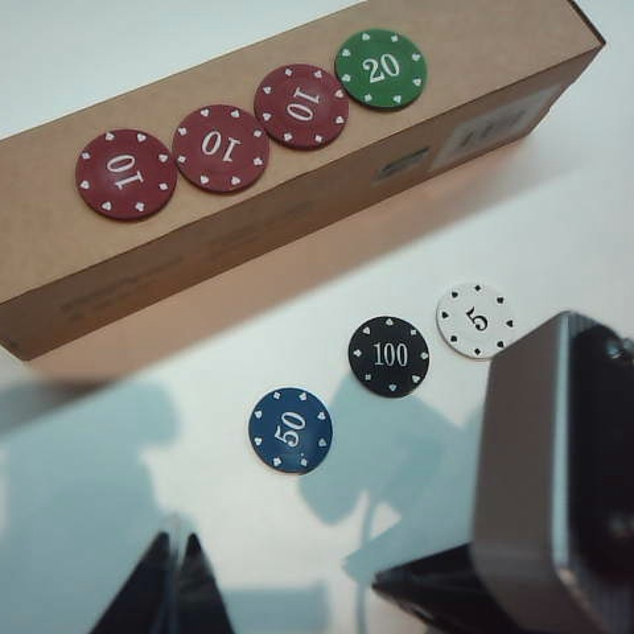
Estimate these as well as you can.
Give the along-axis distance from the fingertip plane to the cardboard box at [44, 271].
13.8 centimetres
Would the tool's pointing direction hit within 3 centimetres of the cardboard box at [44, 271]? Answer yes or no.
no
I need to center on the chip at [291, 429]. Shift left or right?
right
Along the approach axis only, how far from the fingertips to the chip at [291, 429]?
15.3 centimetres
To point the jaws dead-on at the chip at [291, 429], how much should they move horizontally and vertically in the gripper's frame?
3.5 centimetres right, then 10.0 centimetres down
